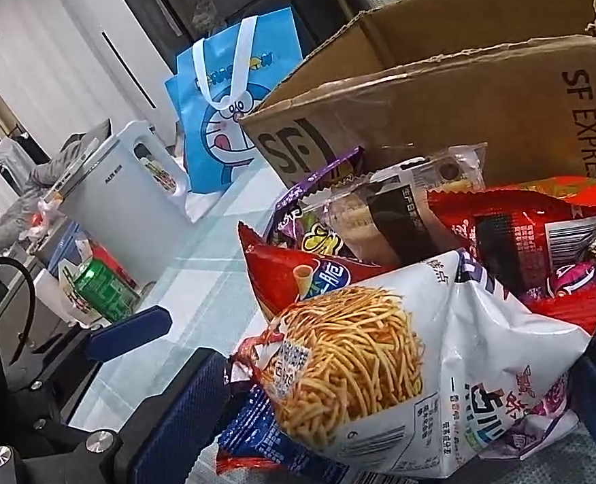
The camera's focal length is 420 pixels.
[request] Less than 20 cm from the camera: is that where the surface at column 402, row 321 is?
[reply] yes
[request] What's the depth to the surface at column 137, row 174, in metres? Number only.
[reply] 0.667
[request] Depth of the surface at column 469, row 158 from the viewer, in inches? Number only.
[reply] 5.6
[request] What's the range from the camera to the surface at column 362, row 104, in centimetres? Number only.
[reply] 17.7
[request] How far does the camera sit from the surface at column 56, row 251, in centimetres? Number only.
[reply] 95.6
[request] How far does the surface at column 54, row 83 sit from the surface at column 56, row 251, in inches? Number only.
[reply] 119.2
